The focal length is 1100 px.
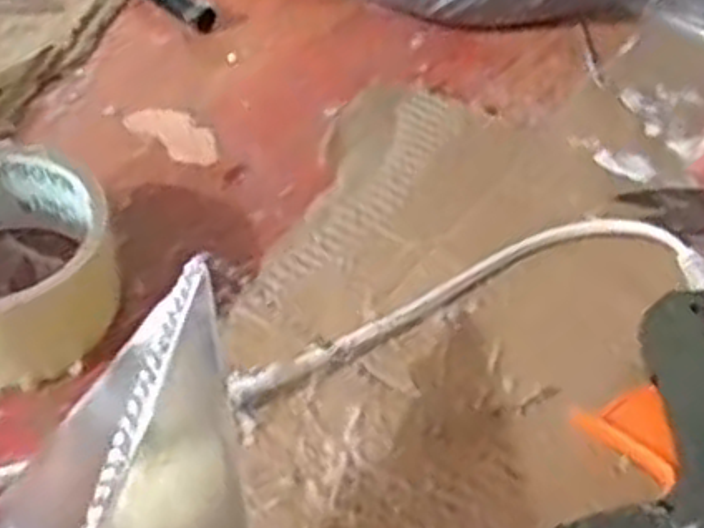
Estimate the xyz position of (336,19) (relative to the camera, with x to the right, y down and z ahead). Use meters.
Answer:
(-0.008, -0.128, 0.566)

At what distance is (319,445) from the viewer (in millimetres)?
372

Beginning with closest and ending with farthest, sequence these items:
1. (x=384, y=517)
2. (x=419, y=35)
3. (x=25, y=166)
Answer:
(x=384, y=517), (x=25, y=166), (x=419, y=35)

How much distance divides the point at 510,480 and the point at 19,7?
34.7 cm

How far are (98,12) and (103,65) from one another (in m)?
0.04

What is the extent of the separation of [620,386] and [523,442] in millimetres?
44

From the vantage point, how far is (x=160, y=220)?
17.78 inches

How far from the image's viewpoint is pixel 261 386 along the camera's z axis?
382mm

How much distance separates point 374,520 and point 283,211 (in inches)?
6.00

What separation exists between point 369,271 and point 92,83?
6.98 inches

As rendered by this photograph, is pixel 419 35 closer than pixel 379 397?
No

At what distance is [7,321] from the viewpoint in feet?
1.24

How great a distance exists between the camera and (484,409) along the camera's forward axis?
0.39m

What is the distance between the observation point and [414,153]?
0.48m

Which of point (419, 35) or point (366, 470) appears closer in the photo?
point (366, 470)

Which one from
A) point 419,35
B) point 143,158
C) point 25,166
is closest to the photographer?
point 25,166

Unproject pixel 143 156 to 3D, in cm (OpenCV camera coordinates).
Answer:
(-9.2, -4.7, 48.1)

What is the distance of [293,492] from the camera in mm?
358

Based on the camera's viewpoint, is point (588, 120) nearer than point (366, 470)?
No

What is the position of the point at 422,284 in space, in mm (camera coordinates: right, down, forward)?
(27, 8, 426)

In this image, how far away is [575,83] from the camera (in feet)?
1.71

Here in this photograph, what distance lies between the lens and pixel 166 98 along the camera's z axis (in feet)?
1.67

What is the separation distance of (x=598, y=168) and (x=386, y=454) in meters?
0.17
